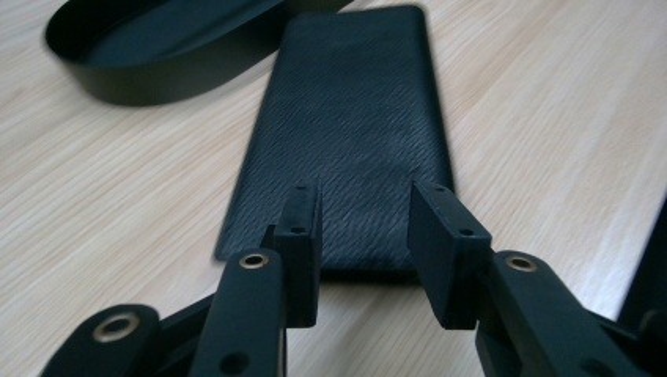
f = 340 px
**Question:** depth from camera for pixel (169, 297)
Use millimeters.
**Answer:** About 142 mm from the camera.

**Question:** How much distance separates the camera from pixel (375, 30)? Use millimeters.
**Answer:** Depth: 219 mm.

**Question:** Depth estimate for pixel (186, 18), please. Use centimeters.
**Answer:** The camera is 28.9 cm from pixel (186, 18).

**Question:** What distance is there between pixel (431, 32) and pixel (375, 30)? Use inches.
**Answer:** Best guess: 1.9 in.

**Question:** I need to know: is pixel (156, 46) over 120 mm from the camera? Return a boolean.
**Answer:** true

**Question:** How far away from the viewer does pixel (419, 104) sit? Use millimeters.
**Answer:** Looks like 176 mm.

